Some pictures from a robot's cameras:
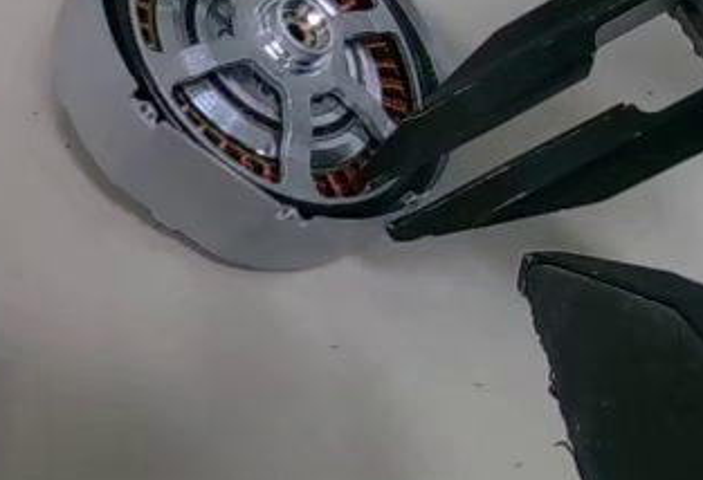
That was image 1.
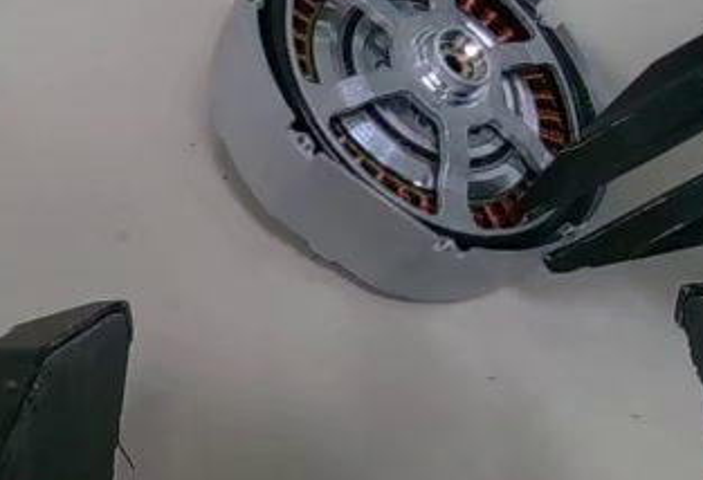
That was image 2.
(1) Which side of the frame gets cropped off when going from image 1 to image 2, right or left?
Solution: right
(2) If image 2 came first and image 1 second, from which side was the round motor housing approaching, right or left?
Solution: right
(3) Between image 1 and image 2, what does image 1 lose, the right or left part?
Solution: left
